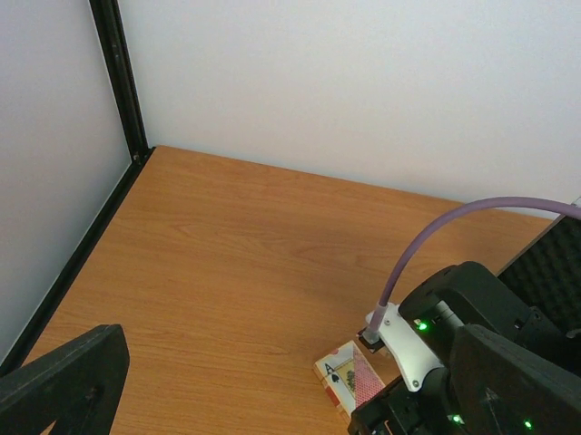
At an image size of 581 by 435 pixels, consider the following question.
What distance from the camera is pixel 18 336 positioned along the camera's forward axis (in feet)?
1.621

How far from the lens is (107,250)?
21.62 inches

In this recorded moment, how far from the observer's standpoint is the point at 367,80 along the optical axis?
1.899 ft

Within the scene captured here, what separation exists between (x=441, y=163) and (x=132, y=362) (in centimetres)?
61.9

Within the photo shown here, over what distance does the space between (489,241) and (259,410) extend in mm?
525

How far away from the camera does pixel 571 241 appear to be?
1.335 ft

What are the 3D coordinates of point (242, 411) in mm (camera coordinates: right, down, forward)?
(-54, 234, 429)

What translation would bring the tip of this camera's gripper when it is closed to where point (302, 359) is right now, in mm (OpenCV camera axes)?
(21, 156, 386)

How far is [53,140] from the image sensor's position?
0.497 m

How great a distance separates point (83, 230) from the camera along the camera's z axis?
2.014 feet

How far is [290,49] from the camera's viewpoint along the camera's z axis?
557 millimetres

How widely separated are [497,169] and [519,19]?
273mm

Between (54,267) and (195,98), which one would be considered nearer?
(54,267)

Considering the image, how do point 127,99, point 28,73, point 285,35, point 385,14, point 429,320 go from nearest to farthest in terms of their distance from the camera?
point 429,320
point 28,73
point 385,14
point 285,35
point 127,99

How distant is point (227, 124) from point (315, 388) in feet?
1.584

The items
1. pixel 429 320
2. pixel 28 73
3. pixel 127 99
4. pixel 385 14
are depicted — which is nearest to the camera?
pixel 429 320

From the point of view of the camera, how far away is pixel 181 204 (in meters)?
0.633

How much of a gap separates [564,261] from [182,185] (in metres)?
0.595

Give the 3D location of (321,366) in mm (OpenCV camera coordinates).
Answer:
(45, 191, 458)

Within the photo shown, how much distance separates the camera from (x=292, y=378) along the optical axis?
463 mm

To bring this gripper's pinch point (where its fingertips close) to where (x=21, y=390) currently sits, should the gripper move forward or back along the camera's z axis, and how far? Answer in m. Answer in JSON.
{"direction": "back", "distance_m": 0.035}

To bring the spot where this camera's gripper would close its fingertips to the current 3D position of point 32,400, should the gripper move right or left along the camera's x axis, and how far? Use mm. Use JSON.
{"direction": "left", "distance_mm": 46}

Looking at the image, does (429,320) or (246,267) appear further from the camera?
(246,267)

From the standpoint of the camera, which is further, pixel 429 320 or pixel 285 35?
pixel 285 35

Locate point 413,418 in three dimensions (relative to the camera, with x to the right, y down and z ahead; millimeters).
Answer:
(108, 170, 300)

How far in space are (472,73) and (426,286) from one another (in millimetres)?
438

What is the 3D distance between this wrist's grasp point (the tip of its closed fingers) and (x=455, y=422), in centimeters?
25.4
